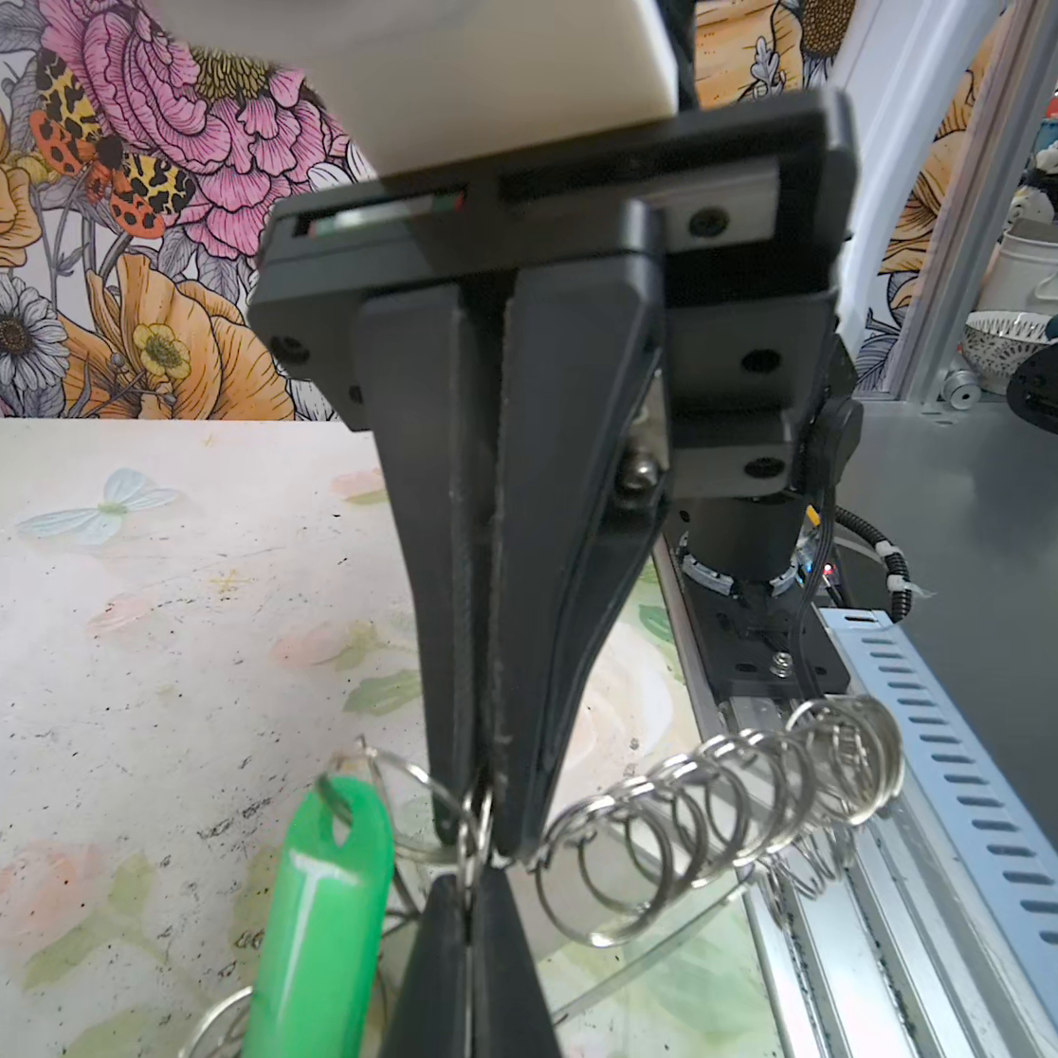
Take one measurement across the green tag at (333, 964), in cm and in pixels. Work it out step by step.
Physical span ≈ 1.5 cm
Opposite edges: (262, 951), (376, 972)
Apparent span = √((376 − 262)² + (972 − 951)²) = 116 px
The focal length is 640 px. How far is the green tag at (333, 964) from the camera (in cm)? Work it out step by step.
Depth = focal length × physical span / apparent span = 640 × 1.5 / 116 = 8.3 cm
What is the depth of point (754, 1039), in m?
0.214
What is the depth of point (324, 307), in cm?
11.0
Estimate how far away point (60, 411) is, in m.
0.749
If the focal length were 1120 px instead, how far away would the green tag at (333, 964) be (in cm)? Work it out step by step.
Depth = focal length × physical span / apparent span = 1120 × 1.5 / 116 = 14.5 cm
